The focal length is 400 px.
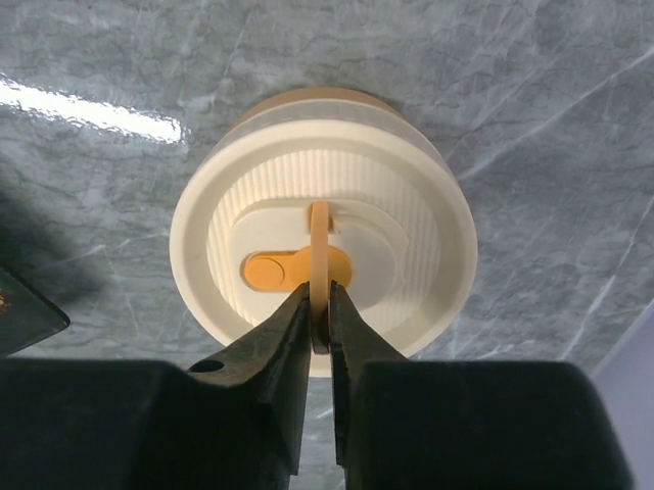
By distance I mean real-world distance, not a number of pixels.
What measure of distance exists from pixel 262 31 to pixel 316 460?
32.6 centimetres

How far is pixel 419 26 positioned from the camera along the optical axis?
172 millimetres

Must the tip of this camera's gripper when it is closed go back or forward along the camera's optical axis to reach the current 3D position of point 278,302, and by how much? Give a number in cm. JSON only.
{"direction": "back", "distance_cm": 3.0}

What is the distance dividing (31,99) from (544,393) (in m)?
0.224

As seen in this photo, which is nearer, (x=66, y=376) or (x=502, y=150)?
(x=66, y=376)

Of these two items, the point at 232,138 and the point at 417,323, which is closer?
the point at 232,138

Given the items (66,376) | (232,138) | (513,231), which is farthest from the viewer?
(513,231)

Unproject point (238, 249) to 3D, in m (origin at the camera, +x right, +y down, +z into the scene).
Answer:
(-0.035, 0.002, 0.149)

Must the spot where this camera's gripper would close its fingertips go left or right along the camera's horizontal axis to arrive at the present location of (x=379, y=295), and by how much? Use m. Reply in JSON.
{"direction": "right", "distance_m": 0.023}

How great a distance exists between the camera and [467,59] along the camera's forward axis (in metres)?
0.180

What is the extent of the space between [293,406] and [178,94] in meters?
0.146

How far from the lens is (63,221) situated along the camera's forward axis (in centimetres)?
21.0

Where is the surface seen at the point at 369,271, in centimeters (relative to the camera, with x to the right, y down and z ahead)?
(1.3, 1.1, 15.2)

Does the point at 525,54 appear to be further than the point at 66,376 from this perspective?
Yes

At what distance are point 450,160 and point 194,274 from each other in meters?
0.135

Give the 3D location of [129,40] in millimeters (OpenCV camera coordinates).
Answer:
(-87, -86, 168)

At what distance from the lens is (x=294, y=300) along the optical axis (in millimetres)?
128

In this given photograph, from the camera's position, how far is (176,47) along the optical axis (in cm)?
17.0

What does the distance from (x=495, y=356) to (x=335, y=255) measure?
7.69 inches

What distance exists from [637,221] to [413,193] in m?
0.174

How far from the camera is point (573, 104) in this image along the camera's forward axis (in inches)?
7.60

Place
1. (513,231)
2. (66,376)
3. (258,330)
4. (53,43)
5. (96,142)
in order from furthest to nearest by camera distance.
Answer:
(513,231)
(96,142)
(53,43)
(258,330)
(66,376)

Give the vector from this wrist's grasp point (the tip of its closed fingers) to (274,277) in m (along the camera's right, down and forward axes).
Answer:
(-0.017, -0.006, 0.001)

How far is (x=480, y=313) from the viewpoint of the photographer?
0.262m

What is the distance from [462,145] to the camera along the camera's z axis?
0.201 metres

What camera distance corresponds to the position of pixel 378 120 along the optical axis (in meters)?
0.131

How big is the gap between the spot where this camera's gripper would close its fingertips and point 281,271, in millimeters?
16
